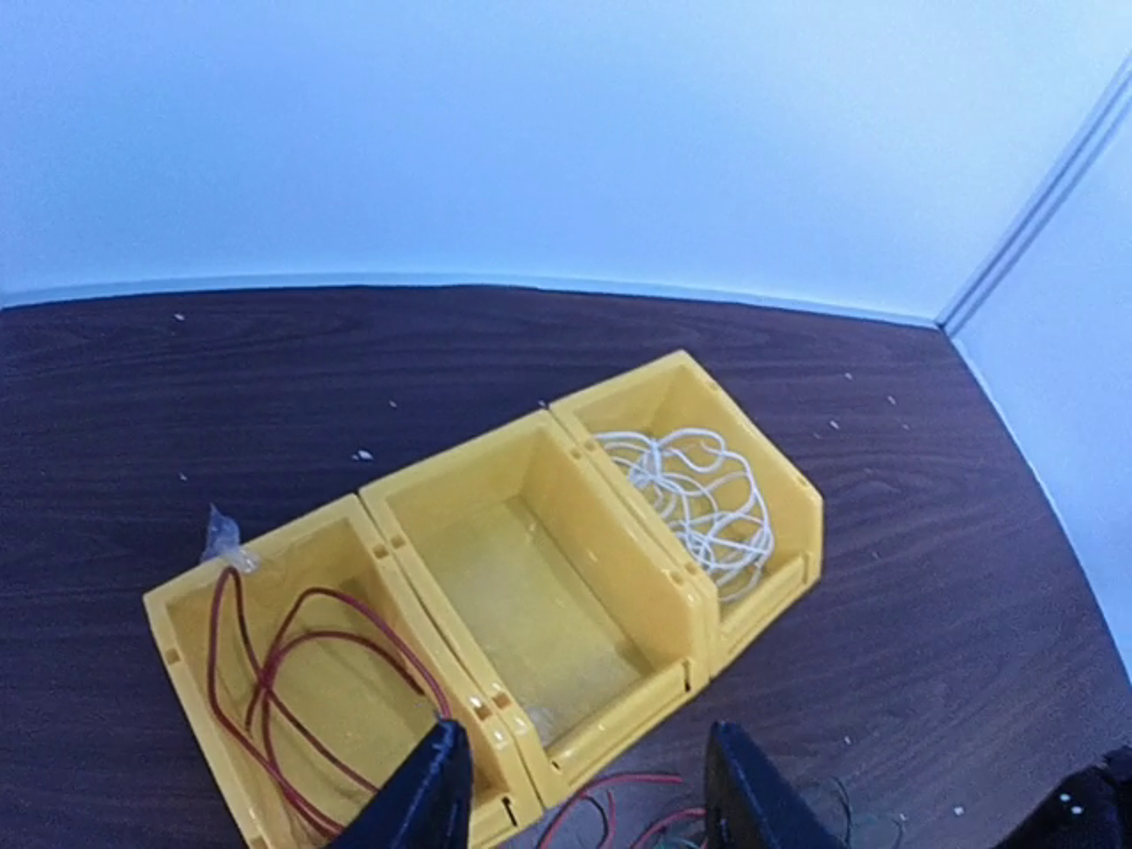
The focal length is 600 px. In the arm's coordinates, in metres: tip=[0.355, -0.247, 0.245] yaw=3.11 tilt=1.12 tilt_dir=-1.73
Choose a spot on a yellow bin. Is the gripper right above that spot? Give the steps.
Yellow bin: at (665, 397)
Going straight down, the gripper lands at: (480, 805)
Offset right in the image ~ 0.103 m
Offset up in the image ~ 0.264 m
Image right, in the arm's axes = (cos(yaw), sin(yaw)) = (cos(3.11), sin(3.11)) = (-1.000, 0.032)
Image up, in the arm's axes = (-sin(yaw), cos(yaw)) = (-0.032, -1.000)
Move = offset right * image right + offset up * image up = 0.103 * (-1.000, 0.032) + 0.264 * (-0.032, -1.000) = (-0.111, -0.261) m
New position = tip + move = (0.355, -0.247) + (-0.111, -0.261) = (0.244, -0.508) m
Length of the move = sqrt((-0.111)**2 + (-0.261)**2) = 0.284 m
Lined up (within 0.02 m)? 0.284 >= 0.02, so no
